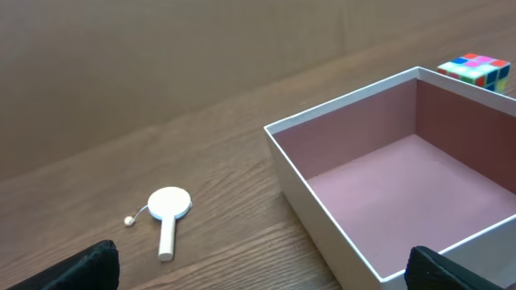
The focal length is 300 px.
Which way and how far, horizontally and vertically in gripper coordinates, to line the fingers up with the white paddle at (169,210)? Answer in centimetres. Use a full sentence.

To line the gripper up with the white paddle at (169,210) in its own frame, it should move 11.2 cm left and 14.3 cm down.

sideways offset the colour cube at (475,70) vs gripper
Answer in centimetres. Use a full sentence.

For the fingers to line up with the colour cube at (475,70), the hand should shift 25.9 cm right.

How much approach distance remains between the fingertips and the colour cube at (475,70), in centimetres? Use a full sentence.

Projected onto the approach axis, the distance from the fingertips to the colour cube at (475,70) comes to 29.6 cm.

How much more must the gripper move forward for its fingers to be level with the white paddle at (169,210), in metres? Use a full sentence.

The forward distance from the fingertips along the gripper's axis to the white paddle at (169,210) is 0.210 m.

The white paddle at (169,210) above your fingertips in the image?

Yes.

